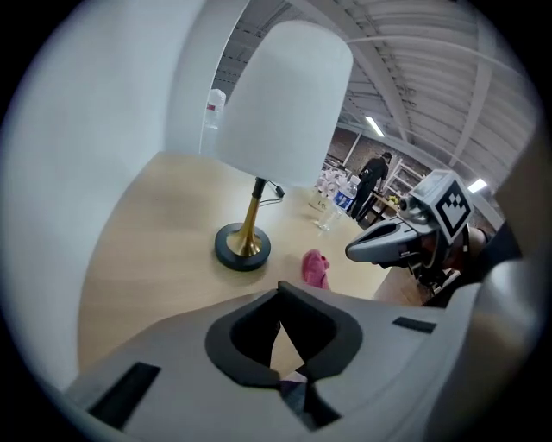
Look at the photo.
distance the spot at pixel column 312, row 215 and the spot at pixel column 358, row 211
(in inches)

96 in

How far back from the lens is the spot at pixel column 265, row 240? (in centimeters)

31 cm

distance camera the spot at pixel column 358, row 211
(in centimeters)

244 cm

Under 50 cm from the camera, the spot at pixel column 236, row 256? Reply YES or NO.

YES

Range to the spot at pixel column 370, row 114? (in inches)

114 in

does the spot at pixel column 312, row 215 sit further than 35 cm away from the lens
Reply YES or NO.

YES

